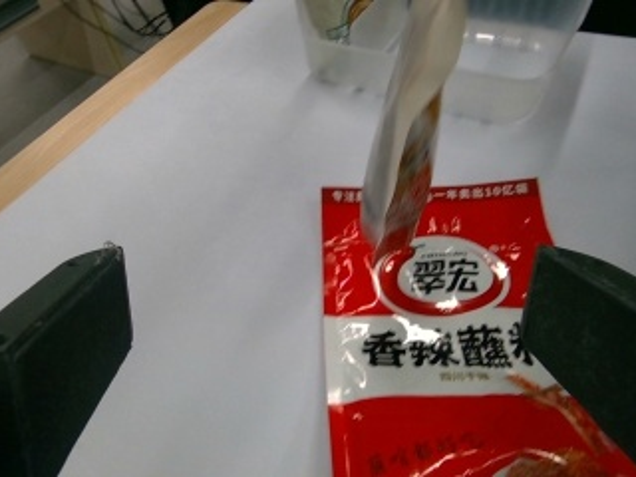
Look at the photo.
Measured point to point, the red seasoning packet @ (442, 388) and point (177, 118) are 13.5 inches apart.
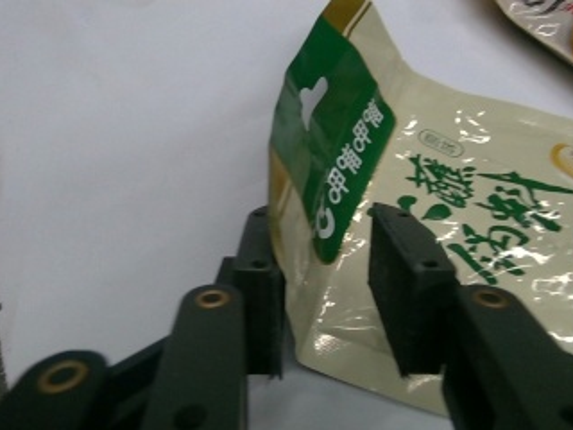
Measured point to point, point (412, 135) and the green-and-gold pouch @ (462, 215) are 1.5 inches apart.
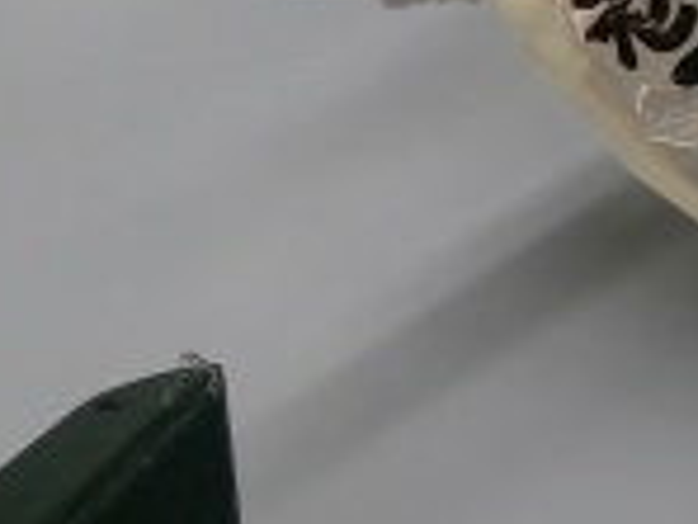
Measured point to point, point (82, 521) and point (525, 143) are 6.4 inches apart.
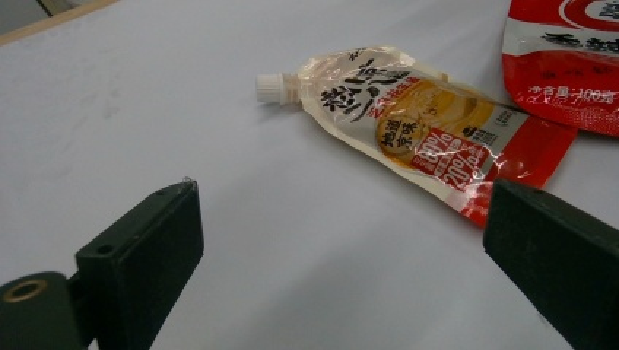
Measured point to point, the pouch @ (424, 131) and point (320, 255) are 3.2 inches apart.
